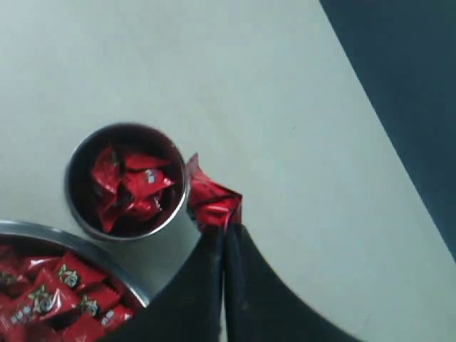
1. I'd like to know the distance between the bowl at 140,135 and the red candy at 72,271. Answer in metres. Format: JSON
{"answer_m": 0.10}
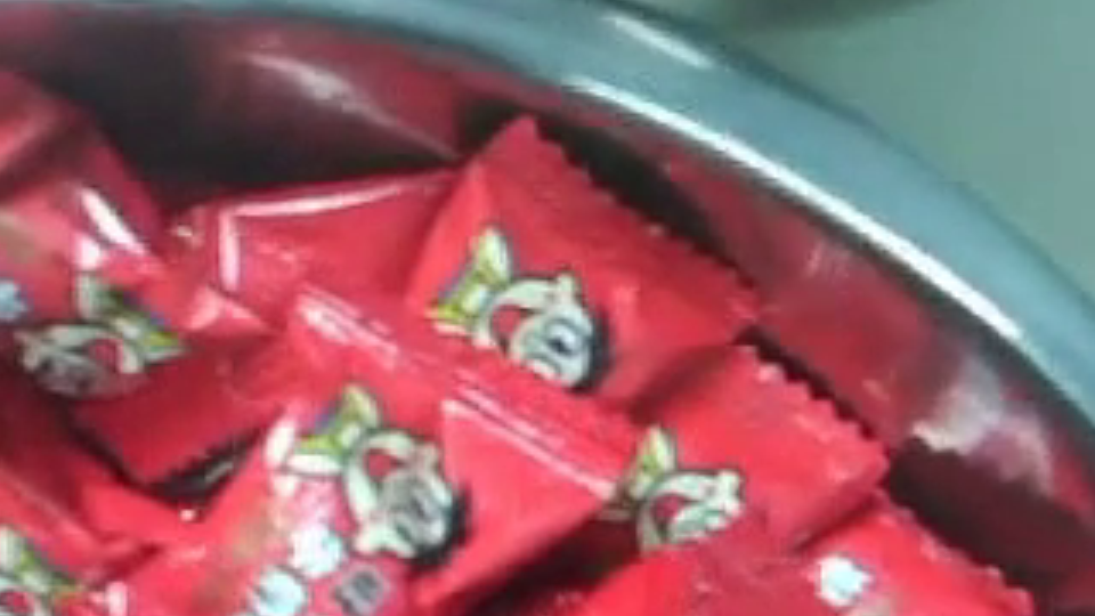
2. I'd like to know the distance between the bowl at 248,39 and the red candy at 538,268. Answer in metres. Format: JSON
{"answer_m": 0.03}
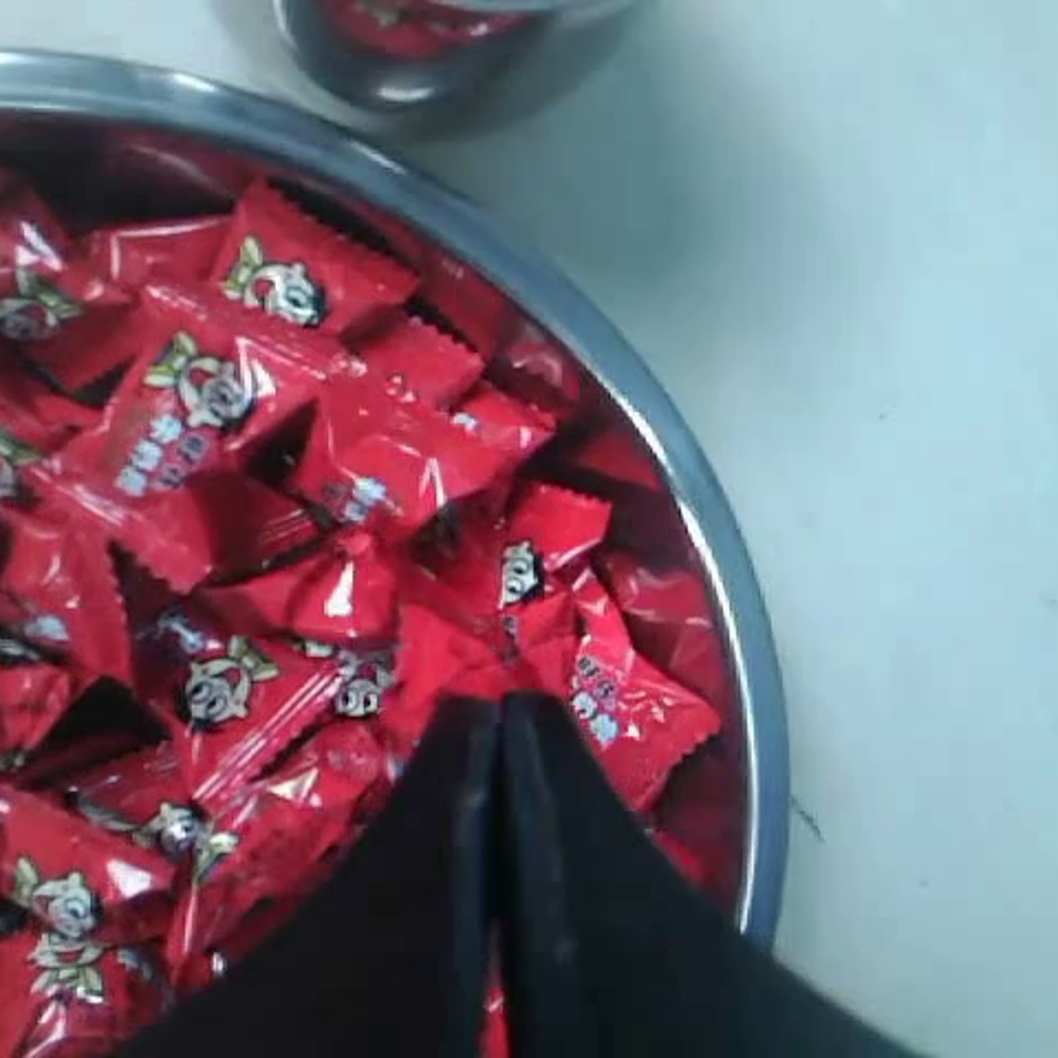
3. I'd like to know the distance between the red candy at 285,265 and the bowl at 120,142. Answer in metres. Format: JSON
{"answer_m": 0.03}
